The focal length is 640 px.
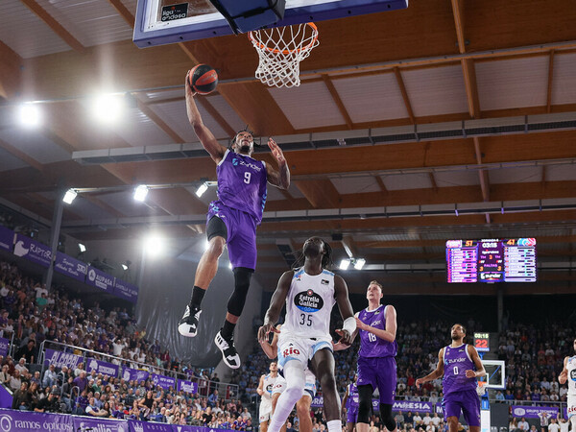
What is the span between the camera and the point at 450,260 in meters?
23.3

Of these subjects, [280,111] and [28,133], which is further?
[28,133]

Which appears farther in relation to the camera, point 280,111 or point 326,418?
point 280,111

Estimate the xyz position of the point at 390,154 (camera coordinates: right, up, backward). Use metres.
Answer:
(3.25, 1.97, -20.33)

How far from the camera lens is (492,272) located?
22575 mm

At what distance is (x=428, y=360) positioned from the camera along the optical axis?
3380cm

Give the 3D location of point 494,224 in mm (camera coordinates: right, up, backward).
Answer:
(7881, -311, -24361)

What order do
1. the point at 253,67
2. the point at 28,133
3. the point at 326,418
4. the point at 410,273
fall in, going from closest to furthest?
the point at 326,418, the point at 253,67, the point at 28,133, the point at 410,273

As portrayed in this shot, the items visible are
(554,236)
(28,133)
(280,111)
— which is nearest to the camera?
(280,111)

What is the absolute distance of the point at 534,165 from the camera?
65.7ft

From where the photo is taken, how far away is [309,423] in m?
7.54

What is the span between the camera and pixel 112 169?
2263 cm

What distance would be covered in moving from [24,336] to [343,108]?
12.8m

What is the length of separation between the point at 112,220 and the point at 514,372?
21066mm

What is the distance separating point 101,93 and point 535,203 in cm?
1487

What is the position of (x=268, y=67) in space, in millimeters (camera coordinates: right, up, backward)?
(-351, 2640, -11358)

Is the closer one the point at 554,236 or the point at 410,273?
the point at 554,236

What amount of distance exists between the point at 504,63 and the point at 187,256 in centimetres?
1972

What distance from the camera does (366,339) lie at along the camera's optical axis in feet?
31.2

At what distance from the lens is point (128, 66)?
1640cm

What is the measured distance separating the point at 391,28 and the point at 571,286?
27.0m

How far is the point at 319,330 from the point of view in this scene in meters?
6.35

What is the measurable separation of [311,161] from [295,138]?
2637 millimetres
